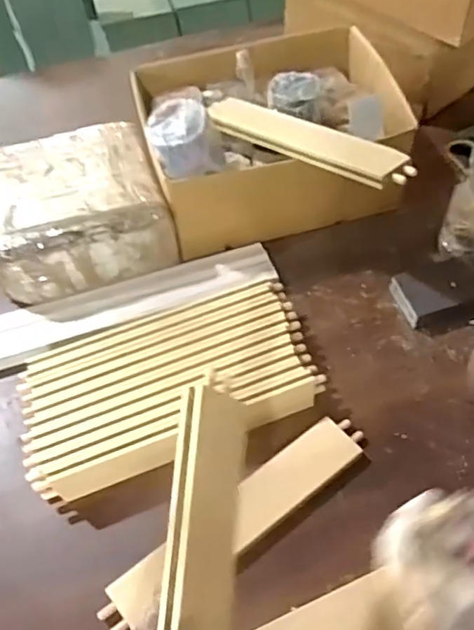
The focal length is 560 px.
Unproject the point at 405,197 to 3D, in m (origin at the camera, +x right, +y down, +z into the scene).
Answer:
(0.241, -0.157, 0.832)

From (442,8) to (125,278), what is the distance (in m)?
0.537

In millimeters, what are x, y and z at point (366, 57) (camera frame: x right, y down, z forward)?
(174, -330, 814)

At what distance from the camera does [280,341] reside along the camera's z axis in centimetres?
61.6

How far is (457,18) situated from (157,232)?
472mm

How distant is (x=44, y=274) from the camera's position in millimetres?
695

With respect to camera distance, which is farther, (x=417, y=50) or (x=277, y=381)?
(x=417, y=50)

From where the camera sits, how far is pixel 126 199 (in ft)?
2.325

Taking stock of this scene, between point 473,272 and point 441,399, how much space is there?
0.165 metres

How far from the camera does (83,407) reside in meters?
0.593

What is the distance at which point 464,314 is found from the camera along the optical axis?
2.195ft

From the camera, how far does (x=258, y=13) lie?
1.486 meters

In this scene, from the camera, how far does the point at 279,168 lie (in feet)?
2.319

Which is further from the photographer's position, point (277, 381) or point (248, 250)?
point (248, 250)

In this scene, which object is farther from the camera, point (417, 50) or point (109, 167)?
point (417, 50)

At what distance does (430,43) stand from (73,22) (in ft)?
2.591

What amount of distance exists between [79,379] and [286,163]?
1.142ft

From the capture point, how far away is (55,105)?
1091 millimetres

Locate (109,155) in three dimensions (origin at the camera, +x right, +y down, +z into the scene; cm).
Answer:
(-15.6, -18.7, 75.4)

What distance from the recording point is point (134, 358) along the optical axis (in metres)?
0.631

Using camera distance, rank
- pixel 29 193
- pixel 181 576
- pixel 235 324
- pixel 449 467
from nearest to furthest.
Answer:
pixel 181 576 < pixel 449 467 < pixel 235 324 < pixel 29 193

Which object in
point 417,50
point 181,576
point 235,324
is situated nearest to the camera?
point 181,576
